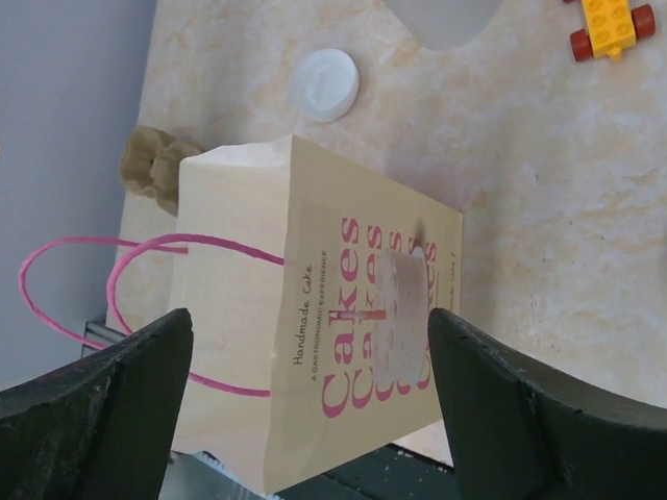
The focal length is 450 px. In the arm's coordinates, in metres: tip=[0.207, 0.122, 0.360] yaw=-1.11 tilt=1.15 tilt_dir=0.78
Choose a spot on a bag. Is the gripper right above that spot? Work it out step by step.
Bag: pixel (311, 325)
Where the gripper would land: (526, 328)
Offset right in the picture ≈ -0.076 m
Offset up in the picture ≈ 0.000 m
Picture right, in the arm's axes = (cos(yaw), sin(yaw)) = (cos(-1.11), sin(-1.11)) = (0.445, -0.896)
Picture up, in the arm's axes = (-sin(yaw), cos(yaw)) = (0.896, 0.445)
Move = offset right × picture right + offset up × picture up = -0.076 × (0.445, -0.896) + 0.000 × (0.896, 0.445) = (-0.034, 0.068) m
Goal = tip + move = (0.207, 0.122) + (-0.034, 0.068) = (0.173, 0.190) m
Distance to move = √((-0.034)² + 0.068²) = 0.076 m
Lined up (within 0.02 m)? 0.076 ≥ 0.02, so no
